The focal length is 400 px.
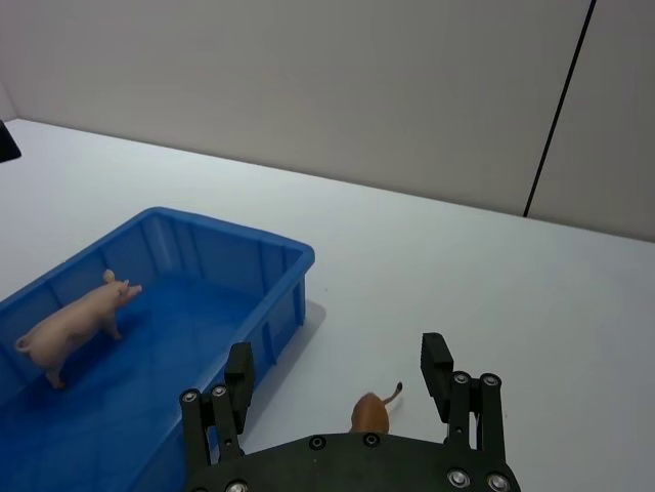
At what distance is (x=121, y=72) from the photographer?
0.62 m

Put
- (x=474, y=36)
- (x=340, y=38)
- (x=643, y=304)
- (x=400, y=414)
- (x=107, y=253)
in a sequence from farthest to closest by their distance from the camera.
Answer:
1. (x=340, y=38)
2. (x=474, y=36)
3. (x=643, y=304)
4. (x=107, y=253)
5. (x=400, y=414)

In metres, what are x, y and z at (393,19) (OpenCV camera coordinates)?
(0.073, -0.244, 0.431)

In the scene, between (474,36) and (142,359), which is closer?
(142,359)

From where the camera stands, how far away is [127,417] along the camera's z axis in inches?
11.09

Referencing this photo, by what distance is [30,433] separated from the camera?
0.27 m

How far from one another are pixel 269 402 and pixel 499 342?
0.19m

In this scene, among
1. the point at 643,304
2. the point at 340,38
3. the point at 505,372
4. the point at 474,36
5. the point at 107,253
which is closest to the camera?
the point at 505,372

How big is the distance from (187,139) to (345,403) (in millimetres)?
512

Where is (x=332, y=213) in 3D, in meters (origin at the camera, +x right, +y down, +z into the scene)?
(0.008, -0.040, 0.497)

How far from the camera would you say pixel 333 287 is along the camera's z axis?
0.39m

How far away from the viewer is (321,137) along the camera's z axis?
0.55 m

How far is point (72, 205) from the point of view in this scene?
0.53m

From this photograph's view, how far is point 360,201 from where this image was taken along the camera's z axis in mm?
518

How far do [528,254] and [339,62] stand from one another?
308 millimetres

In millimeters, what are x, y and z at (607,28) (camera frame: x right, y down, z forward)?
(254, -197, 361)

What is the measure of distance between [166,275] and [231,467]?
1.075 ft

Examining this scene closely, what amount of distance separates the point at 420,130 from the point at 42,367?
1.435 feet

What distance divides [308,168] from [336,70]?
14.5 centimetres

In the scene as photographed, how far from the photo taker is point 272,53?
505 mm

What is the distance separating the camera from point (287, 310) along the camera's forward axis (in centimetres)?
31.6

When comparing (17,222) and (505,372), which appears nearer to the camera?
(505,372)
